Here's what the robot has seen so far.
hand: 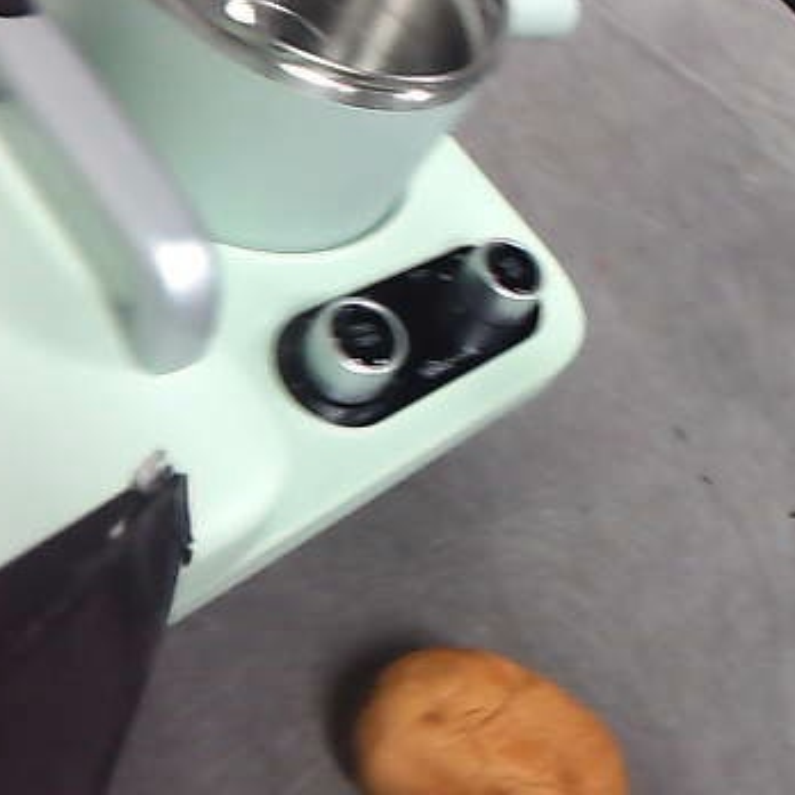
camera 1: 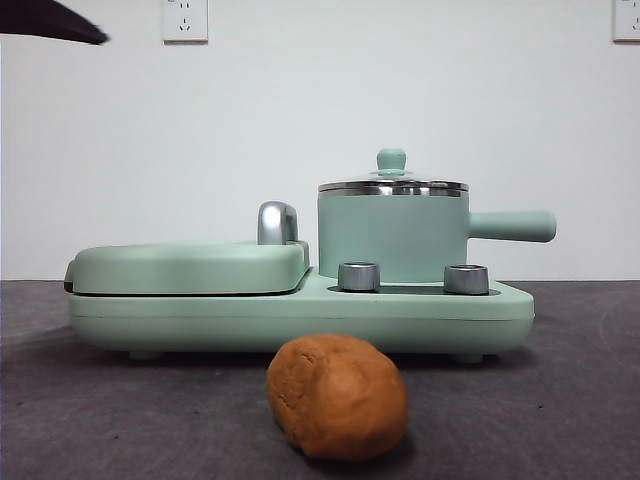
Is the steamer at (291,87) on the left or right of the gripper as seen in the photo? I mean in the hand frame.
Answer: Left
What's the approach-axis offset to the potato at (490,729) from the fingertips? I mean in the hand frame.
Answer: 16.3 centimetres
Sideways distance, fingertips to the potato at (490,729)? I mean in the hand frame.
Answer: Left 0.5 centimetres
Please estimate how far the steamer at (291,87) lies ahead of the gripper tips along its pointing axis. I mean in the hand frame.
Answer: 22.1 centimetres
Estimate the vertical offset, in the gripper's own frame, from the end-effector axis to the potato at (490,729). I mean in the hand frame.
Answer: Down 20.0 centimetres
